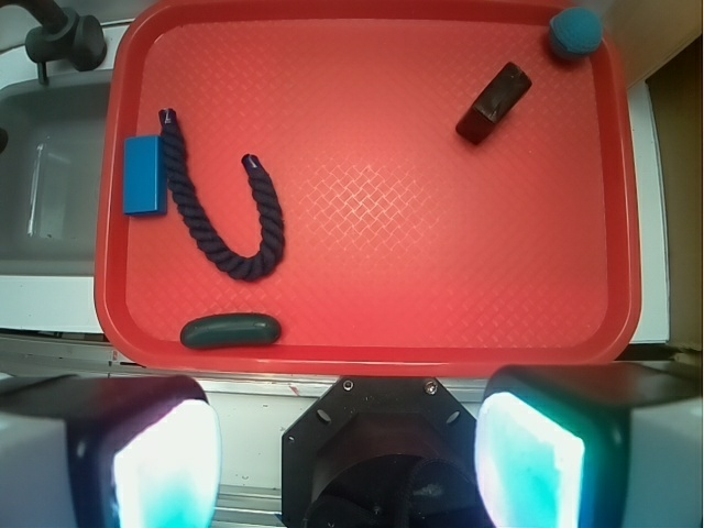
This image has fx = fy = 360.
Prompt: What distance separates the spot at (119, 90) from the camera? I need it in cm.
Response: 29.0 cm

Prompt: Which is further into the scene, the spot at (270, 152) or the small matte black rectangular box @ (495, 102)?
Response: the spot at (270, 152)

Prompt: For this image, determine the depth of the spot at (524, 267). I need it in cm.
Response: 27.2 cm

